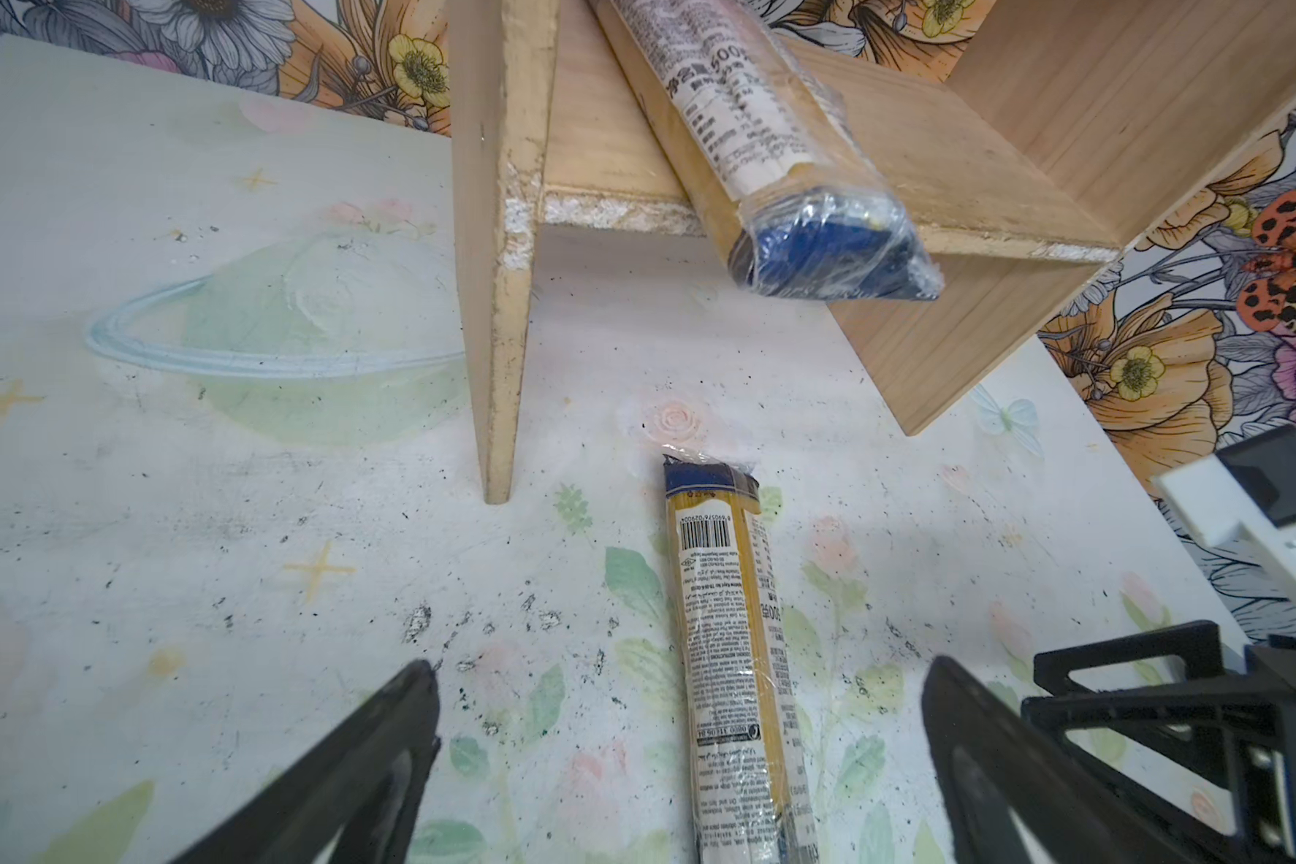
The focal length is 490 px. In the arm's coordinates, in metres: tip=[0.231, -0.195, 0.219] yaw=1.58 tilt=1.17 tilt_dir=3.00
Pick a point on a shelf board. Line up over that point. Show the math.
Shelf board: pixel (986, 204)
Spot straight below the gripper: (543, 785)
Offset right in the picture ≈ 0.183 m
Offset up in the picture ≈ 0.242 m
Picture right, in the arm's axes = (cos(yaw), sin(yaw)) = (cos(1.58), sin(1.58)) = (-0.009, 1.000)
Picture up, in the arm's axes = (-sin(yaw), cos(yaw)) = (-1.000, -0.009)
Move = offset right × picture right + offset up × picture up = 0.183 × (-0.009, 1.000) + 0.242 × (-1.000, -0.009) = (-0.244, 0.181) m
Goal = tip + move = (0.231, -0.195) + (-0.244, 0.181) = (-0.013, -0.014) m
Distance to move = √((-0.244)² + 0.181²) = 0.304 m
Already lined up (within 0.02 m)? 0.304 ≥ 0.02, so no
